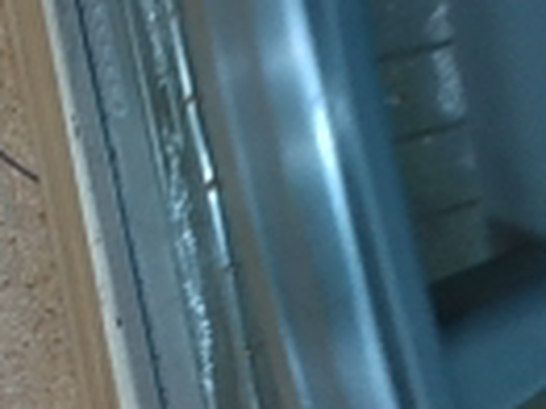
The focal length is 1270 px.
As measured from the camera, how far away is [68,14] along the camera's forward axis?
303 mm

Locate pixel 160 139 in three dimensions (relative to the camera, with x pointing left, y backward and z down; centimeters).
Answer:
(2.6, -29.9, -1.5)

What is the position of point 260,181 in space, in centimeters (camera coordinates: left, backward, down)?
(0.1, -13.8, -0.2)

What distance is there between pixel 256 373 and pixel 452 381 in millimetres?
160

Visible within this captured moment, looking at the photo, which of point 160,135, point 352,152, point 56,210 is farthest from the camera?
point 56,210

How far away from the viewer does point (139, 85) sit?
297 millimetres

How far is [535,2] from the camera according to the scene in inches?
6.58

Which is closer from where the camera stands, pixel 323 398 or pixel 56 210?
pixel 323 398

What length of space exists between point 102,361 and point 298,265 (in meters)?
0.219

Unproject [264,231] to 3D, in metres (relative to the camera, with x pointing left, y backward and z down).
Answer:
(0.001, -0.140, 0.003)

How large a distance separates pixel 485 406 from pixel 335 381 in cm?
2.0

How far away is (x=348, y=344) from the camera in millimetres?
140

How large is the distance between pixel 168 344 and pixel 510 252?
15.6 cm

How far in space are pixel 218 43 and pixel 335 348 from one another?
35 millimetres

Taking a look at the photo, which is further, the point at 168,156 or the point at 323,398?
the point at 168,156

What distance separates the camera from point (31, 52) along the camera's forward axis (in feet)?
1.129

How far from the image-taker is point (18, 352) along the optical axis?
0.388m

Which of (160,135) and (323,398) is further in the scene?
(160,135)

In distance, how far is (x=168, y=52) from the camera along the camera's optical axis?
0.956ft

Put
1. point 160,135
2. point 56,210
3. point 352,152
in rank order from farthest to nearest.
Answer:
point 56,210, point 160,135, point 352,152

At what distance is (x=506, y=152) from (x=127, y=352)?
6.68 inches

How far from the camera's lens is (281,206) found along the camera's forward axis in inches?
5.41

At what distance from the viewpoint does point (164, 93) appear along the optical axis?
295 mm
